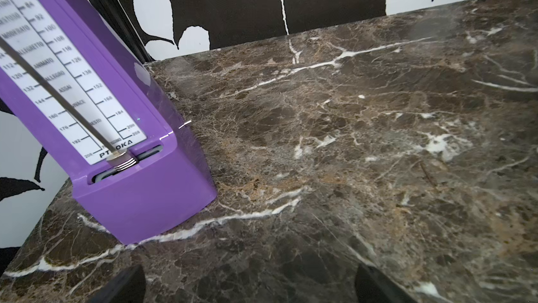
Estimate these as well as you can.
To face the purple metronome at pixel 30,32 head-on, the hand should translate 111 millimetres left and 90 millimetres up.
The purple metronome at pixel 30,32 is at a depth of 107 millimetres.
